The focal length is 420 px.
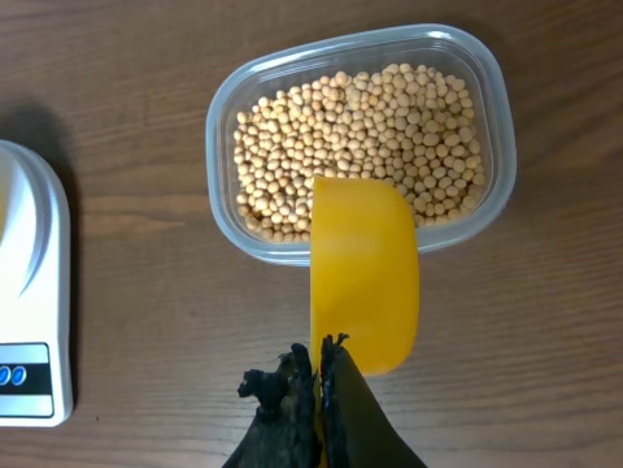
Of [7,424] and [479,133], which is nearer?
[479,133]

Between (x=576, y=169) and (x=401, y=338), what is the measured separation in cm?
21.5

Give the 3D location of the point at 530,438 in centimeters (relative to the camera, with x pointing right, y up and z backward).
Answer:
(13.0, -12.1, -25.1)

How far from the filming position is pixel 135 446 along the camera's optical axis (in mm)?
300

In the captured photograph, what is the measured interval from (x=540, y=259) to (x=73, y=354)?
33.8 cm

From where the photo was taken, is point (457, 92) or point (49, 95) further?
point (49, 95)

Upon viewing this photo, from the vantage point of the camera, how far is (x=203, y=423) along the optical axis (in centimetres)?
29.2

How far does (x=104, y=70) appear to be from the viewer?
34.3cm

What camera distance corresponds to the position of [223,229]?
0.226m

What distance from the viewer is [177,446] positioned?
0.964 ft

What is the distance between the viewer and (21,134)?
352mm

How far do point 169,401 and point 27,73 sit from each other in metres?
0.304

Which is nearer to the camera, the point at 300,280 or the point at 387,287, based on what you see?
the point at 387,287

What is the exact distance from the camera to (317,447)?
0.063 m

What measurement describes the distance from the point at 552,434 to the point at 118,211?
13.02 inches

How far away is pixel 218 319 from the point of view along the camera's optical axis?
299mm

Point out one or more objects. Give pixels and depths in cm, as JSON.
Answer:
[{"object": "scale", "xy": [9, 260], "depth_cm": 29.6}, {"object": "beans", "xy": [361, 143], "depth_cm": 24.7}, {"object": "tub", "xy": [217, 143], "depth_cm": 23.6}, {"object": "spoon", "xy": [365, 272], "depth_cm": 11.3}]

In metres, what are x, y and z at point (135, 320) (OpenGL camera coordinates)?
(-0.131, -0.064, -0.311)
